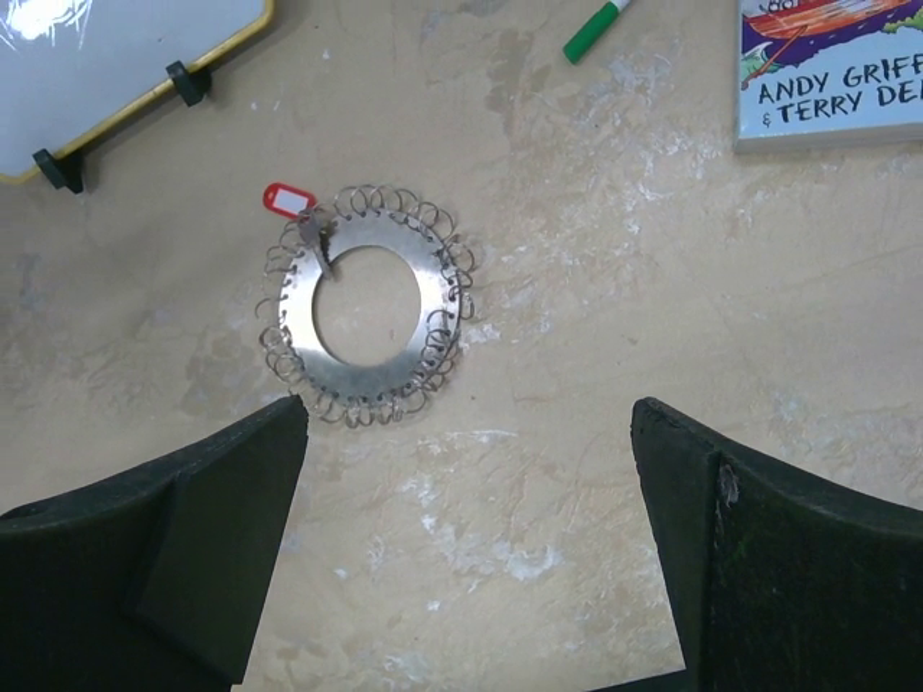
> Are my fingertips within 30 in of the blue illustrated cover @ 829,65? (yes/no)
Yes
> Are my fingertips within 6 in of the green-capped white pen @ 596,29? (yes/no)
No
